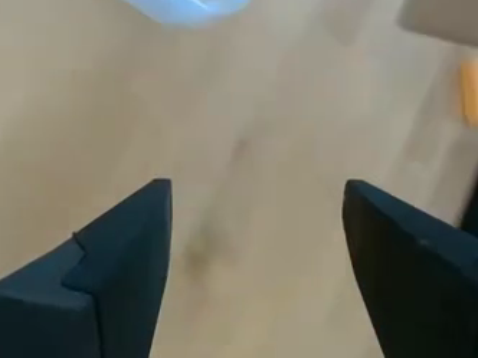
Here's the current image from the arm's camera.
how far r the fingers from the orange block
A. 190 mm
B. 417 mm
B
